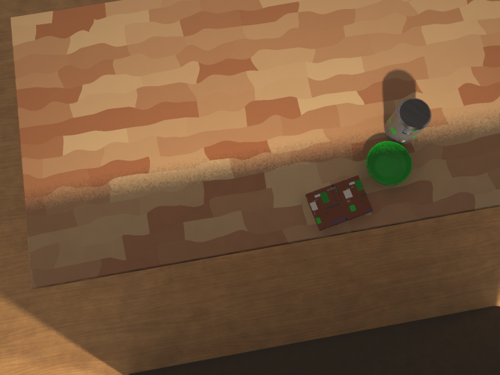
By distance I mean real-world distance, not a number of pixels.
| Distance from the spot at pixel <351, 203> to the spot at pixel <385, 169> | 121 mm |
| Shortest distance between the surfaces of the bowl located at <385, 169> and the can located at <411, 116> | 9 mm |
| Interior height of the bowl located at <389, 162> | 30 mm |
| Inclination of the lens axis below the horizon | 77 degrees |
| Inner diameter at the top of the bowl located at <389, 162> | 98 mm |
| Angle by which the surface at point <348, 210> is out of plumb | 90 degrees |
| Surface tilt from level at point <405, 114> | 0 degrees |
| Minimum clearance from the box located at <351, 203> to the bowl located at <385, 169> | 24 mm |
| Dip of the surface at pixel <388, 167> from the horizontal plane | 0 degrees |
